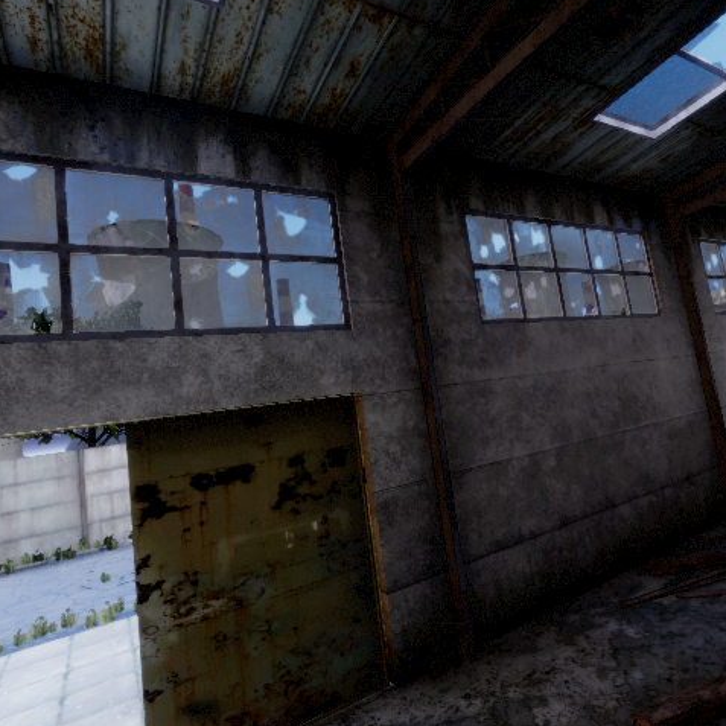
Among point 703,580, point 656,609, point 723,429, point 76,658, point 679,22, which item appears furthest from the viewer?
point 723,429

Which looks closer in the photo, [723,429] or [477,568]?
[477,568]

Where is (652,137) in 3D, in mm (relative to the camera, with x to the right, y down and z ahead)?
(5574, -4333, 8655)

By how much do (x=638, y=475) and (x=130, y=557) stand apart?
15.9m

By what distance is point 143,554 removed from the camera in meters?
5.74

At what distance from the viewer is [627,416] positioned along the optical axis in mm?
9505

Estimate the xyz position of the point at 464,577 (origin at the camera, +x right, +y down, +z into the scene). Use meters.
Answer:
(1.49, 3.04, 6.97)

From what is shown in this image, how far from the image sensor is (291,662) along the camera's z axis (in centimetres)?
625

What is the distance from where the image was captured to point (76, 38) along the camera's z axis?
17.7 feet

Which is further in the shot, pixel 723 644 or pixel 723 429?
pixel 723 429

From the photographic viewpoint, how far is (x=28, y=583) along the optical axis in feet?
52.9

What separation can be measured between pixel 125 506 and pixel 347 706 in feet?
55.4

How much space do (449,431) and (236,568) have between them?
345cm

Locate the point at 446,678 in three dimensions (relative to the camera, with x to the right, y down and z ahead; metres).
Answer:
(1.15, 4.17, 6.59)

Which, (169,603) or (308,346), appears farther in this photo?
(308,346)

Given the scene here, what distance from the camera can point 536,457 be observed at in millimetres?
8231

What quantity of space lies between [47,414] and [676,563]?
9.80m

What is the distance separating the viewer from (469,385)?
307 inches

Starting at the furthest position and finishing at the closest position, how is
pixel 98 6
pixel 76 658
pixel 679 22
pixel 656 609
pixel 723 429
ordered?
1. pixel 723 429
2. pixel 76 658
3. pixel 656 609
4. pixel 679 22
5. pixel 98 6

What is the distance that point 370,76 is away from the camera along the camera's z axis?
6.38 metres

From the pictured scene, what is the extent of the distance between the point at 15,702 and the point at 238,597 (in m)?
5.25

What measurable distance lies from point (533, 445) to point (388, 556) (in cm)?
322

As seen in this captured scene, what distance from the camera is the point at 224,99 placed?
255 inches
